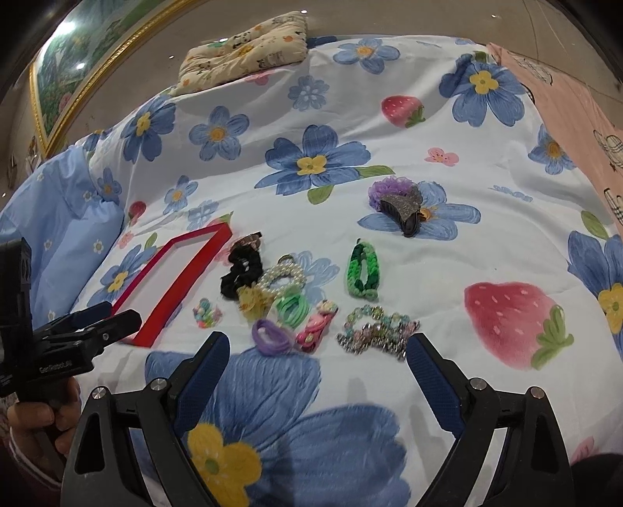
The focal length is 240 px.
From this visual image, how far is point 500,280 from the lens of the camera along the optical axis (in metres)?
0.196

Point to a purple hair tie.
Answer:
(271, 336)

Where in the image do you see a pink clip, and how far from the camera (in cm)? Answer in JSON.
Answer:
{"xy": [315, 325], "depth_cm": 21.5}

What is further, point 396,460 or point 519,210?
point 519,210

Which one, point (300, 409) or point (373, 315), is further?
point (373, 315)

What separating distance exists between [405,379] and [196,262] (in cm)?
35.4

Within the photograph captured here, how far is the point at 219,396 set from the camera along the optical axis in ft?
0.569

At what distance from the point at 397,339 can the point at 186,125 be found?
743 millimetres

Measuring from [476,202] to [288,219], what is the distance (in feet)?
1.043

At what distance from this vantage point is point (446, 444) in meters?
0.111

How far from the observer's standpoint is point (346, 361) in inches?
7.32

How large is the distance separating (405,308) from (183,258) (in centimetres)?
44.2

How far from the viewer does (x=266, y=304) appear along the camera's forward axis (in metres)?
0.261

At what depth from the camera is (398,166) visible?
45.7 centimetres

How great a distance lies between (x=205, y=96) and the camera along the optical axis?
1.638ft

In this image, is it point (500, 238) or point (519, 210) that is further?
point (519, 210)

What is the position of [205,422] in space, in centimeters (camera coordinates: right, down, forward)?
(-9.6, 13.3, 15.9)

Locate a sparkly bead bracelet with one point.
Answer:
(376, 329)

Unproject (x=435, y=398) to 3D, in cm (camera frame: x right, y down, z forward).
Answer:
(4.8, 5.2, 7.7)

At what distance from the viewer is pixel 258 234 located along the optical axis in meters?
0.401
